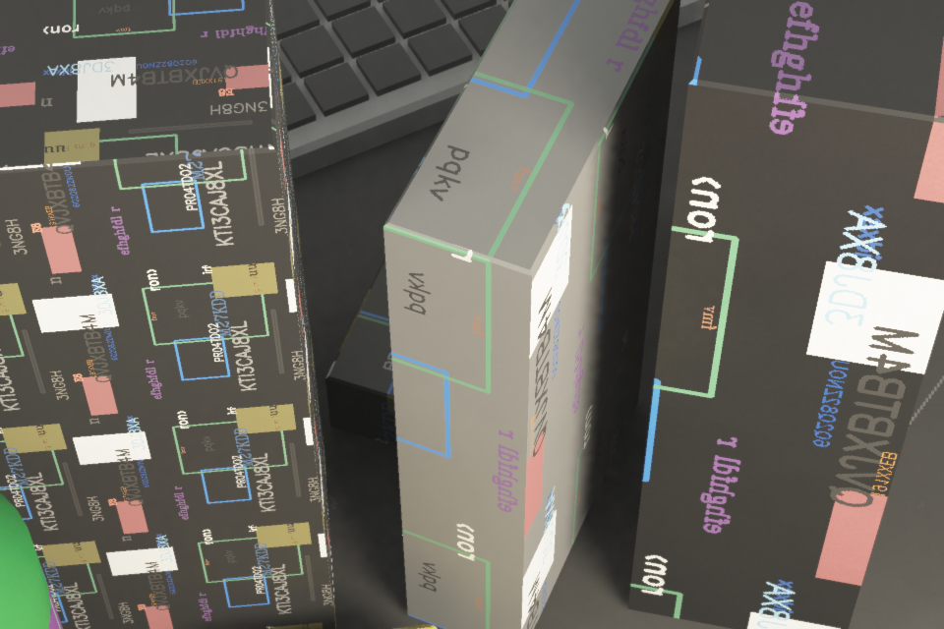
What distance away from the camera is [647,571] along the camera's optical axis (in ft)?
1.866

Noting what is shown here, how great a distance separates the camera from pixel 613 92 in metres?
0.467

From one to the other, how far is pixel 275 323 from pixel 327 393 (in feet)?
0.489

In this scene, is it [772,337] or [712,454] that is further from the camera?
[712,454]

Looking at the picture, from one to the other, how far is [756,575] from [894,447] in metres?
0.076

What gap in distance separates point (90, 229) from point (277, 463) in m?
0.100

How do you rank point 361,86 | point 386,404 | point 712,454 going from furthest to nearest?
point 361,86
point 386,404
point 712,454

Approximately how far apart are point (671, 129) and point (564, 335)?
8.58 inches

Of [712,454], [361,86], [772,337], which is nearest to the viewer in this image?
[772,337]

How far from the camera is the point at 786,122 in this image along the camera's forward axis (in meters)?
0.415

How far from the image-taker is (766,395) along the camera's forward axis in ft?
1.612

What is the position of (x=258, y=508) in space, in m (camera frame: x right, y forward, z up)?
(-0.053, 0.524, -0.049)

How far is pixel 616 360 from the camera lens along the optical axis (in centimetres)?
56.9

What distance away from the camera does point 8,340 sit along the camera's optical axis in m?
0.458

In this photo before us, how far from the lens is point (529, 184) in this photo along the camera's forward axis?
452 millimetres

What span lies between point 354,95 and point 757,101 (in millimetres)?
286

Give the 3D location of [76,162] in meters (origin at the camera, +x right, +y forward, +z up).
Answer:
(-0.078, 0.414, 0.030)

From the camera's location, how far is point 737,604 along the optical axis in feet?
1.879

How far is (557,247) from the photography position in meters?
0.452

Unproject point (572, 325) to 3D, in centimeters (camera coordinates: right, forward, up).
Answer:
(2.4, 49.6, -0.3)

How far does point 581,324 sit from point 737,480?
2.29 inches

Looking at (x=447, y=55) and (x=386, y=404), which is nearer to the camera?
(x=386, y=404)

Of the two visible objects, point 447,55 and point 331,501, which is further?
point 447,55
